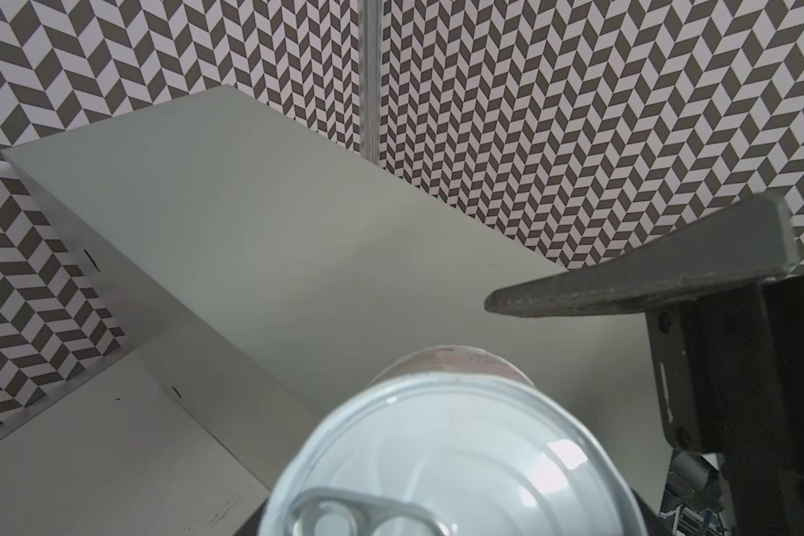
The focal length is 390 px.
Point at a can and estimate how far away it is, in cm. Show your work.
Position in the image: (450, 494)
Edge pixels: (279, 478), (622, 478)
Apparent span = 622 - 279 = 343 px
Real span: about 6.3 cm
Distance from the camera = focal length * real span / apparent span = 390 * 6.3 / 343 = 7.2 cm
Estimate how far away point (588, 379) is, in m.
0.26
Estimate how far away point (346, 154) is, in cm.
39.2
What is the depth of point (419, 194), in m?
0.37
